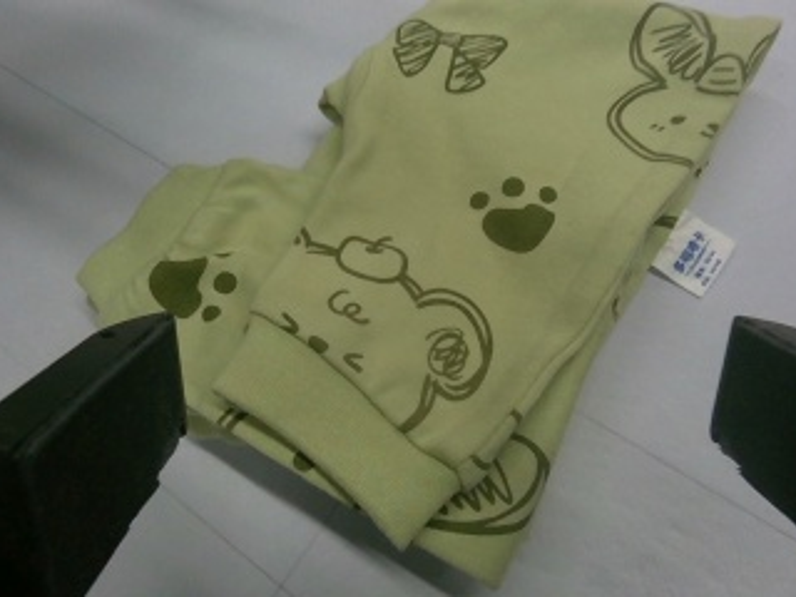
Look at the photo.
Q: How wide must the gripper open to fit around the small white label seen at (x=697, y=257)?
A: 2.1 centimeters
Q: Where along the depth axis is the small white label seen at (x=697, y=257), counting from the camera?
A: 18.9 centimeters
